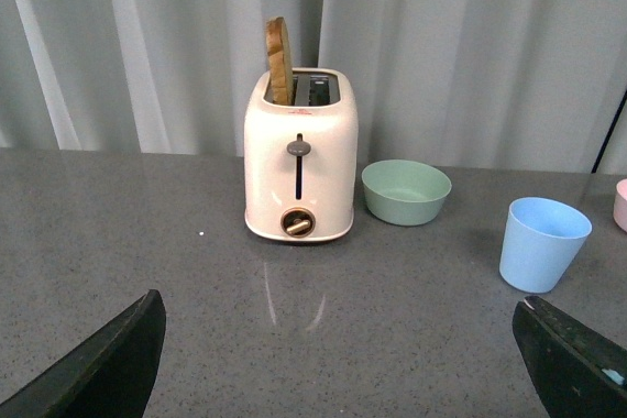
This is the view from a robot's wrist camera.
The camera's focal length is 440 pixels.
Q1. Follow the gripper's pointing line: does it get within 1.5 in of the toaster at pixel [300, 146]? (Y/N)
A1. N.

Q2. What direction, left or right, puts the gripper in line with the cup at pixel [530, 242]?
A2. Right.

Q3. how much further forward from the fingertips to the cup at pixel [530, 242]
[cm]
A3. 29.1 cm.

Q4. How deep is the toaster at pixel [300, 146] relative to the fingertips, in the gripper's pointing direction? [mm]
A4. 341 mm.

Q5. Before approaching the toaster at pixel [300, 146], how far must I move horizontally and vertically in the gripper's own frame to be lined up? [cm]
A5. 0.4 cm to the left, 9.1 cm down.

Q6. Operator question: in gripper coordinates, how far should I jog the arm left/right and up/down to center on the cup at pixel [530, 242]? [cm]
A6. 22.8 cm to the right, 17.4 cm down.

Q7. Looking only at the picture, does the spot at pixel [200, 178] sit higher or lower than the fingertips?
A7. Higher.

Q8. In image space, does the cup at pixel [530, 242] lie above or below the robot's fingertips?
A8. Above.

